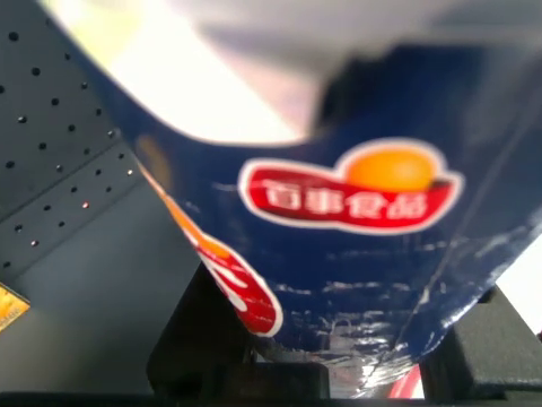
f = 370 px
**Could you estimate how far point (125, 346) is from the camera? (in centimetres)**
Depth: 29 centimetres.

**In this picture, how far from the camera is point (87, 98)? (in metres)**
Its depth is about 0.30 metres.

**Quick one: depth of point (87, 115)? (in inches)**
Depth: 12 inches.

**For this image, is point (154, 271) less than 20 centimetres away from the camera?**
no

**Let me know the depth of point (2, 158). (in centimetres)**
Close to 27 centimetres.

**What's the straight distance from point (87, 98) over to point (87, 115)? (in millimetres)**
Somewhere around 14 millimetres.

